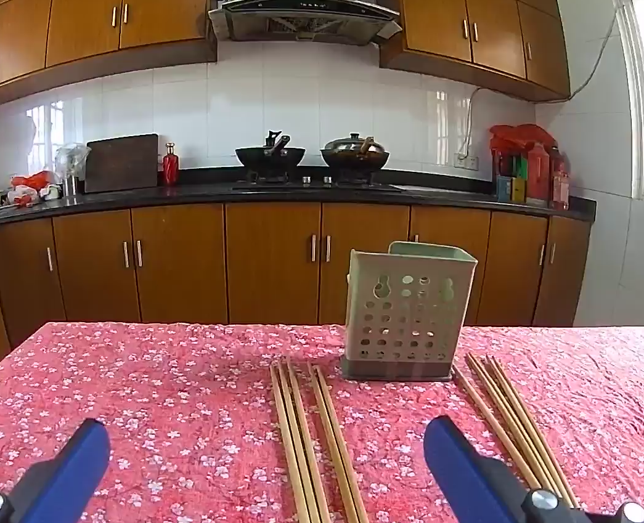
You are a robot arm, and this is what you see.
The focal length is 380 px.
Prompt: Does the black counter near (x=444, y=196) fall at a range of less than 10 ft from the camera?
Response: yep

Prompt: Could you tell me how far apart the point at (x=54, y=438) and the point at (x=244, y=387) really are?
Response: 0.7 ft

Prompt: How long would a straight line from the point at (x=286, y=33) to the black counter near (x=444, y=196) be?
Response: 3.7 ft

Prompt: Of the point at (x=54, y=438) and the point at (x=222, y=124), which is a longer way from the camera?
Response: the point at (x=222, y=124)

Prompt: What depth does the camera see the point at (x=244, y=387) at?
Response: 1.2 ft

